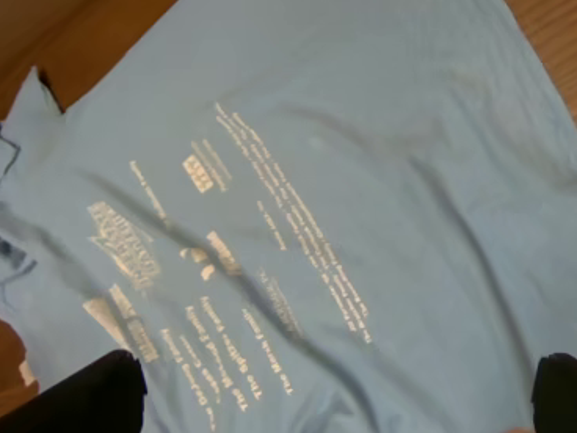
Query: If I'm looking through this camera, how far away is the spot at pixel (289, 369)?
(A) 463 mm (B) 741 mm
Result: A
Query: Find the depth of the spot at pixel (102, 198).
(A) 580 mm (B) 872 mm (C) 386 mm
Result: A
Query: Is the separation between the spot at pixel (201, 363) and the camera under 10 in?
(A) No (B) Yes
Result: A
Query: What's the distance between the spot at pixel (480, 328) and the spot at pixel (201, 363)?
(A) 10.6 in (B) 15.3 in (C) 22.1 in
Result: A
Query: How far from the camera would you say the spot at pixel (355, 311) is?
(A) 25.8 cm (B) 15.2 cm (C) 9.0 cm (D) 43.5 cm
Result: D
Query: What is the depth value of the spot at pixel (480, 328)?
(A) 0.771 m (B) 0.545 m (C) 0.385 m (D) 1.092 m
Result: C
